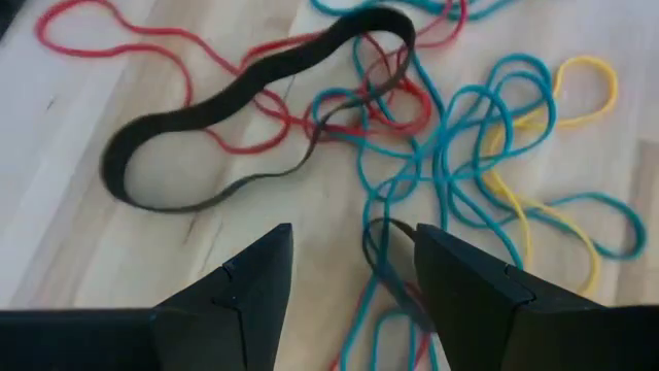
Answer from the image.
Input: For this image, determine the depth of the spot at pixel (580, 276). Use centimetres. Digits only.
Output: 14.4
Input: Work out how far the spot at pixel (177, 129) is from the camera's viewpoint. Use centimetres. Digits only.
Output: 16.0
Input: How far off is the spot at pixel (277, 275) from whoever took this picture in centimetres? Digits only.
Output: 8.1
Input: What's the camera depth reading for the spot at pixel (344, 333) in centimetres? Digits only.
Output: 14.1
